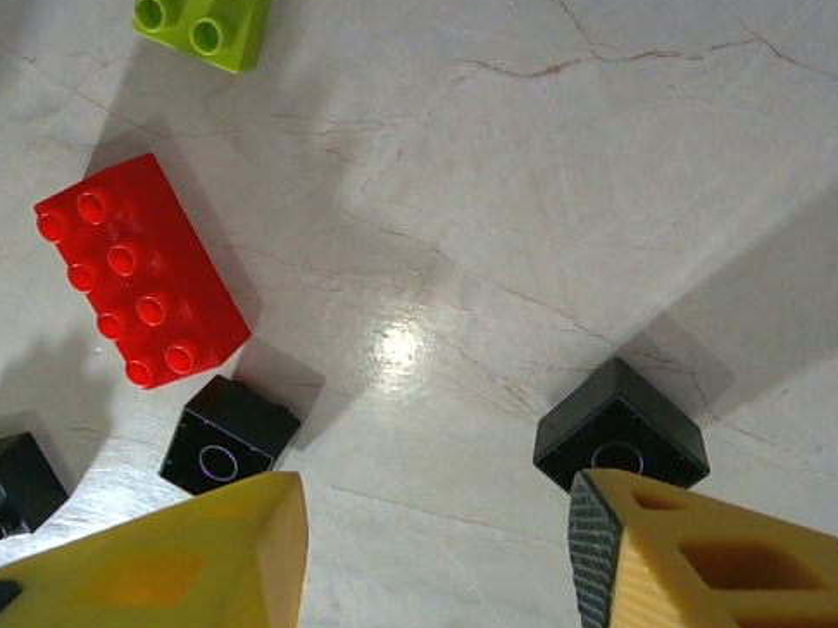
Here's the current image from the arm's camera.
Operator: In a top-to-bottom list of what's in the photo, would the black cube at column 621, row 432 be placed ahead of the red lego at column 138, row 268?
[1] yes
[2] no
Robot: [2]
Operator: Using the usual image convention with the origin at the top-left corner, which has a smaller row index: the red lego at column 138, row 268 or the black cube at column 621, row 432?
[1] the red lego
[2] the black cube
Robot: [1]
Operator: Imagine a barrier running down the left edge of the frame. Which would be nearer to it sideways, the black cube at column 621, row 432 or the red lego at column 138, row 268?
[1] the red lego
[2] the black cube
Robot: [1]
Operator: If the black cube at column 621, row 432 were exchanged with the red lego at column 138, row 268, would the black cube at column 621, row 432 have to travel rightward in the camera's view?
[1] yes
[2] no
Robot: [2]
